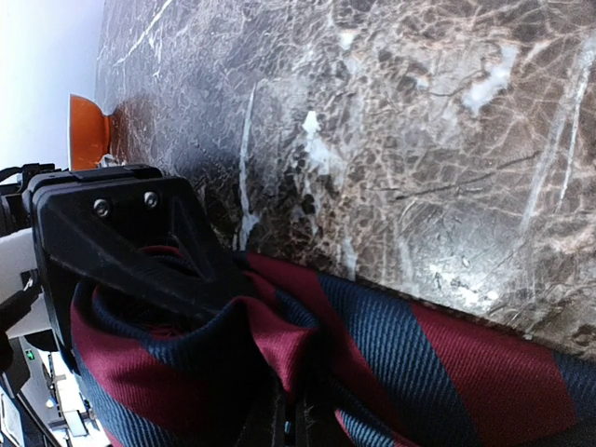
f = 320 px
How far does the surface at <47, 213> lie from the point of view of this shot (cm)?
Approximately 8 cm
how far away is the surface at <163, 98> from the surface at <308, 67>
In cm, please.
Approximately 13 cm
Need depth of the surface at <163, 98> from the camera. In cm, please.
Approximately 17 cm
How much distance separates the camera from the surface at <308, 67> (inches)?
Approximately 3 in
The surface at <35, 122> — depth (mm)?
Approximately 508 mm
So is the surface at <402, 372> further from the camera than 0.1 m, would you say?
Nope
